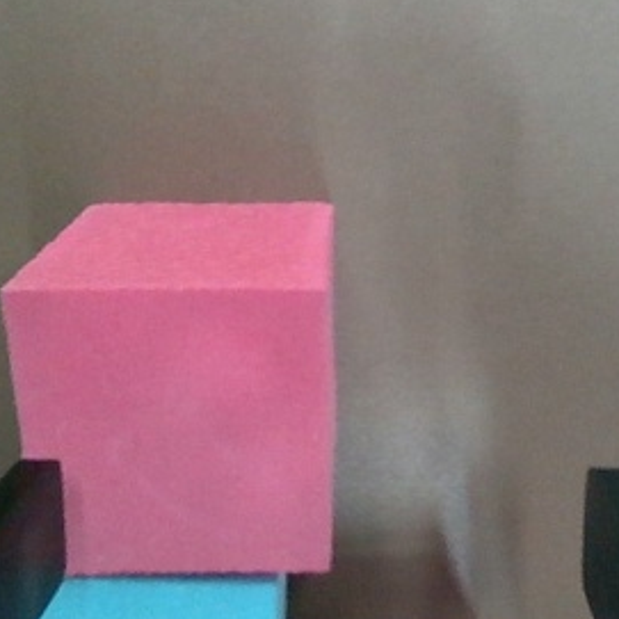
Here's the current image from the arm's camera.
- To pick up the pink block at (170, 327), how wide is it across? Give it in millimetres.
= 57
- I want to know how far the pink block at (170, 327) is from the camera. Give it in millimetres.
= 158
